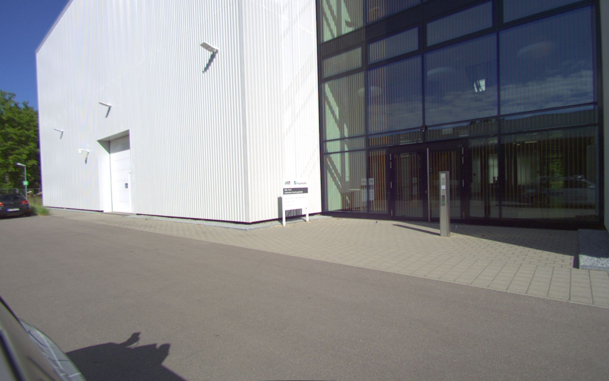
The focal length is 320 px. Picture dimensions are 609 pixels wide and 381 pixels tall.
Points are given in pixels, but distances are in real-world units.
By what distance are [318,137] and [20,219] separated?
17.9 metres

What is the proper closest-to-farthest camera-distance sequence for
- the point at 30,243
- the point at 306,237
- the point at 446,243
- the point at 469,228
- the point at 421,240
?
the point at 446,243
the point at 421,240
the point at 306,237
the point at 469,228
the point at 30,243

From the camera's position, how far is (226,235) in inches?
344

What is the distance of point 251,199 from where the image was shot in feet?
33.5

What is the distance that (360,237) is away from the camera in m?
7.77

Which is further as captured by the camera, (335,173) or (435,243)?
(335,173)

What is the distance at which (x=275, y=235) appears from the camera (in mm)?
8537

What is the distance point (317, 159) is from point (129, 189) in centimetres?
1176

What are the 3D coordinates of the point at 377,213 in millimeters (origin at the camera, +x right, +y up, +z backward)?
(3383, -995, -13728)

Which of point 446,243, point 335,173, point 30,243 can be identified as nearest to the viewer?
point 446,243

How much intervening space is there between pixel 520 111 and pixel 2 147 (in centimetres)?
5278

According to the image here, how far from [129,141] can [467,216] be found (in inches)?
685

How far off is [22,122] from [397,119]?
51.1 meters

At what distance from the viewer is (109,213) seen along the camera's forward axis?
19307 millimetres

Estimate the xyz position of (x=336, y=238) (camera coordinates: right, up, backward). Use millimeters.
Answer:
(888, -1150, -7635)

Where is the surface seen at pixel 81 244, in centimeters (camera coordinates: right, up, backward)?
(-592, -144, -857)

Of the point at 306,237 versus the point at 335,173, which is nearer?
the point at 306,237

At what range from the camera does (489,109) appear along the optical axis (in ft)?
29.3

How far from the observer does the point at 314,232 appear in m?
8.60

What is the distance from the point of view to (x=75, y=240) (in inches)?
365

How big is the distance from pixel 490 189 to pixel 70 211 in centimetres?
2539

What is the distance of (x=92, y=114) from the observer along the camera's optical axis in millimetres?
19996

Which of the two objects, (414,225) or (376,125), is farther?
(376,125)
